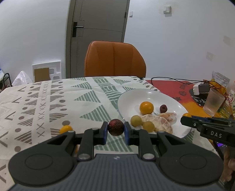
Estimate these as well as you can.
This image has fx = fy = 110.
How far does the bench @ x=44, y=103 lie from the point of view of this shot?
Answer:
27.3 cm from the camera.
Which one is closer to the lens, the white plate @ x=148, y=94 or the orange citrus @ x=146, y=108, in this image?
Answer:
That would be the orange citrus.
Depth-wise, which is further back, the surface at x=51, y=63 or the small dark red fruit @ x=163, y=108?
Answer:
The surface at x=51, y=63 is the more distant one.
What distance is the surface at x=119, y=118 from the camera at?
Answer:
Roughly 27.1 cm.
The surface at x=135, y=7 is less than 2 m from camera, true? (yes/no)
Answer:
yes
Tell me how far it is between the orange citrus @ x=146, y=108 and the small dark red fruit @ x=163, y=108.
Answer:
I get 6.2 cm.
